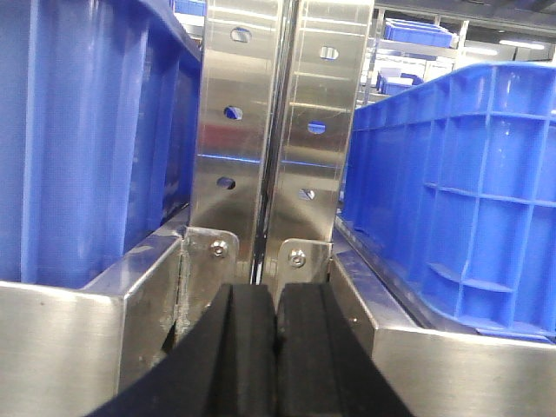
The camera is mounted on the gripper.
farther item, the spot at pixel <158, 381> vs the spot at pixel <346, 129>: spot at pixel <346, 129>
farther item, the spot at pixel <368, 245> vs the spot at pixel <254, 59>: spot at pixel <368, 245>
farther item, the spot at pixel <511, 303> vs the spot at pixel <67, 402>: spot at pixel <511, 303>
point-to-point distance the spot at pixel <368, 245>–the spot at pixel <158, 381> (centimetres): 41.9
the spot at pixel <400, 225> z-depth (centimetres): 39.1
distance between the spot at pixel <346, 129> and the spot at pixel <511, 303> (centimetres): 15.3
